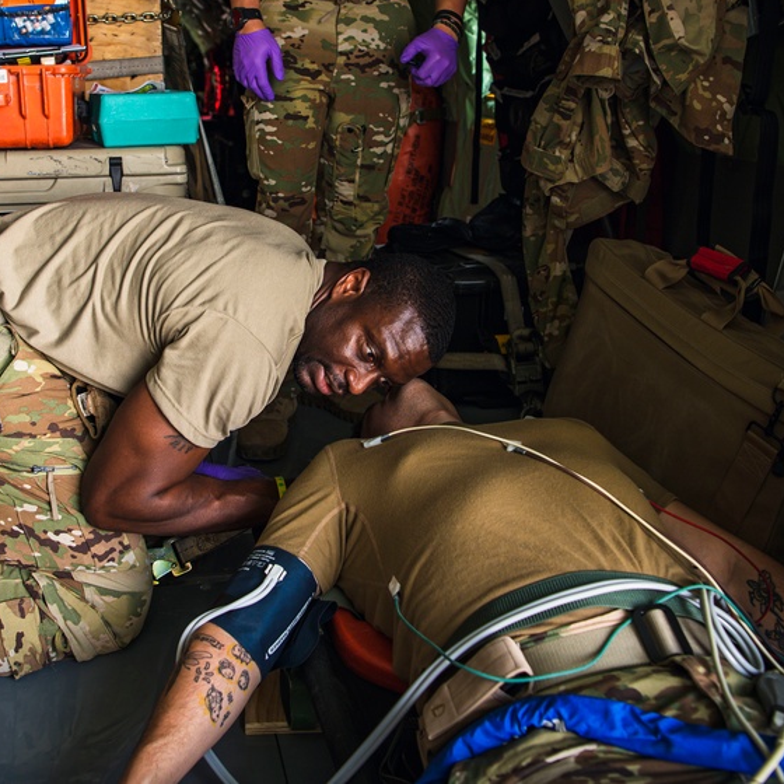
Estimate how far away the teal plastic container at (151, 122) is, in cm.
270.5
